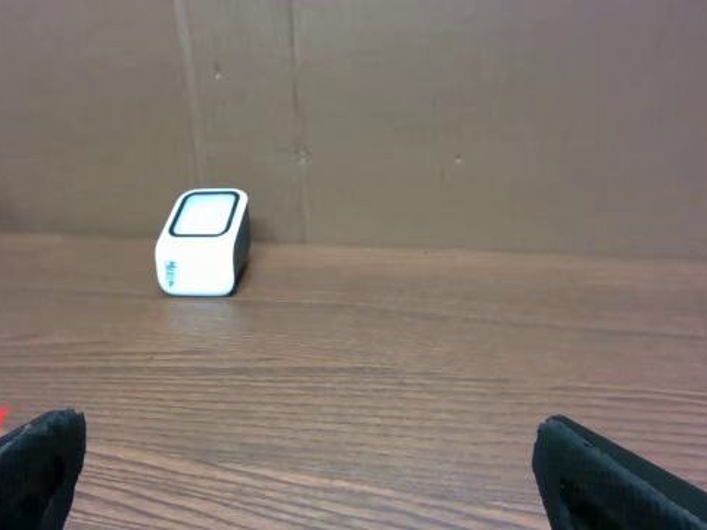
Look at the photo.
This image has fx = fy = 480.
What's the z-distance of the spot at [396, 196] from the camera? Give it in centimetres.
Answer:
approx. 61.3 centimetres
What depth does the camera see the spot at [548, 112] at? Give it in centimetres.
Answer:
approx. 54.6 centimetres
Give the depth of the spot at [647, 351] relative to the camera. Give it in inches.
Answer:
approx. 17.1 inches
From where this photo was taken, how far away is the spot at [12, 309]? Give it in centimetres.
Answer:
approx. 50.1 centimetres
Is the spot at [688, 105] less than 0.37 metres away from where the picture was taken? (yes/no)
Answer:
no
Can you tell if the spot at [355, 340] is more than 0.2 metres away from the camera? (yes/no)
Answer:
yes
